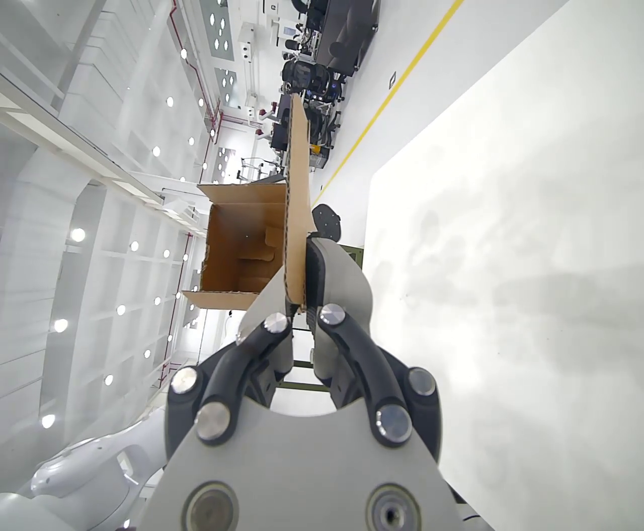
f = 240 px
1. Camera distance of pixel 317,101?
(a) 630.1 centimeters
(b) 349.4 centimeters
b
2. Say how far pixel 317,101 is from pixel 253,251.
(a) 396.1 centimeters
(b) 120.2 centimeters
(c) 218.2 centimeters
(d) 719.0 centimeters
a
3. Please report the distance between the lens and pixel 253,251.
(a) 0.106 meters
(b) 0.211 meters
b
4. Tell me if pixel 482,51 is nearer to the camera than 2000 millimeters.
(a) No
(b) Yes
b
